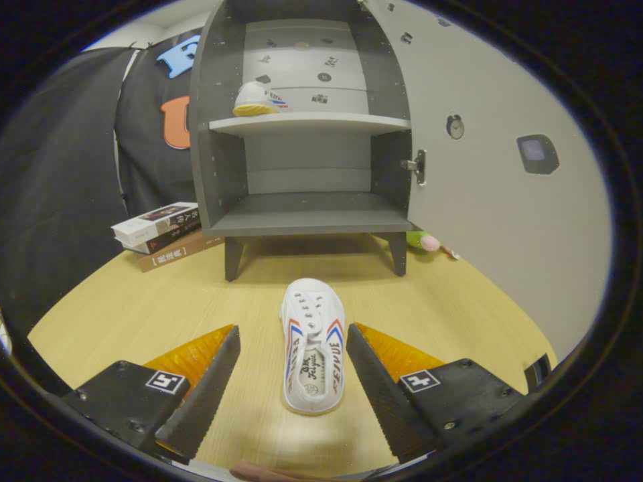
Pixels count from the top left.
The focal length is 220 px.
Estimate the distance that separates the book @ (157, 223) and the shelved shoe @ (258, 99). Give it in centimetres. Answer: Somewhere around 41cm.
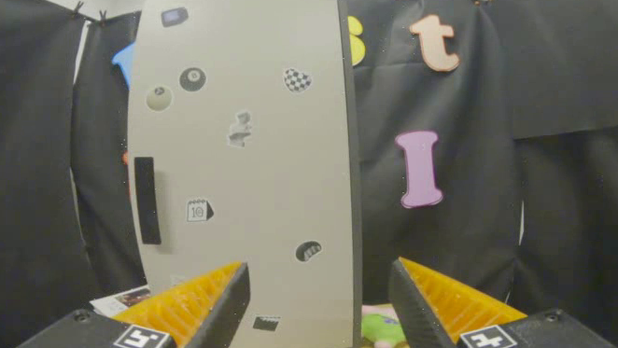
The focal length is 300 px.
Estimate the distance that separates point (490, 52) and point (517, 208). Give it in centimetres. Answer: Somewhere around 72cm.
